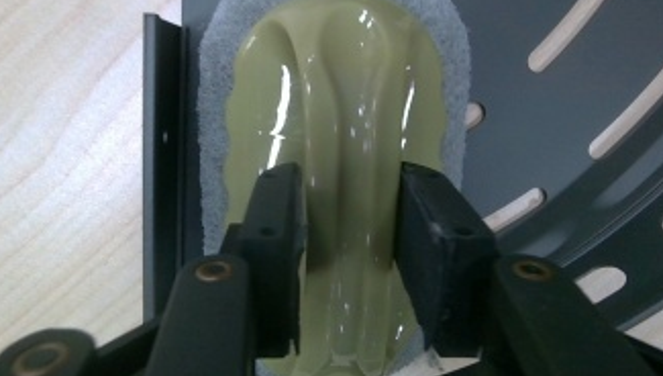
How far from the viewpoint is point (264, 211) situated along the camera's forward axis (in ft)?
0.264

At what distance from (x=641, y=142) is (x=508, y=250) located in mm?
61

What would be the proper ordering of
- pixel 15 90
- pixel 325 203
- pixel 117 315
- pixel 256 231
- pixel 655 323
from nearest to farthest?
pixel 256 231 → pixel 325 203 → pixel 15 90 → pixel 117 315 → pixel 655 323

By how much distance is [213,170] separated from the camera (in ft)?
0.421

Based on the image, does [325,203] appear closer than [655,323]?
Yes

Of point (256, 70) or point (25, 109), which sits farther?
point (25, 109)

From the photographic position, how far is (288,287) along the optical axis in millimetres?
74

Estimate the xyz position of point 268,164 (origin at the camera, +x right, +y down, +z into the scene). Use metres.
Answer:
(-0.015, -0.006, 0.105)

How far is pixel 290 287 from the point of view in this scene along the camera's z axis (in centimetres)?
7.4

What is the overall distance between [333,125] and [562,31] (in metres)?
0.107

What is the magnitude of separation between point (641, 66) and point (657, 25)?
1.4 cm

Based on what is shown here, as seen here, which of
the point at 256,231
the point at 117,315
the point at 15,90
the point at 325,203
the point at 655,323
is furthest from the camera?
the point at 655,323

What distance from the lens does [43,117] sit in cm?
14.2

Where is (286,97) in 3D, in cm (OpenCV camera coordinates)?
(-1.0, -2.0, 9.7)

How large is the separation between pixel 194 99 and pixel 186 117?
1.3 cm

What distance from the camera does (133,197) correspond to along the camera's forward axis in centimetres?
15.3

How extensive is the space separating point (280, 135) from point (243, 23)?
0.033 m

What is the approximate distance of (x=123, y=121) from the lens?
14.6 centimetres

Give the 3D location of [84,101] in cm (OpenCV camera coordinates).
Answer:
(-8.3, -2.9, 14.2)

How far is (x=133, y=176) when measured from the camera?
0.496ft

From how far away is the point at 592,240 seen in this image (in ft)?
0.568

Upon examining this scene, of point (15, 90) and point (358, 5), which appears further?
point (15, 90)

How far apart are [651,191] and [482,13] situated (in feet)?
0.304
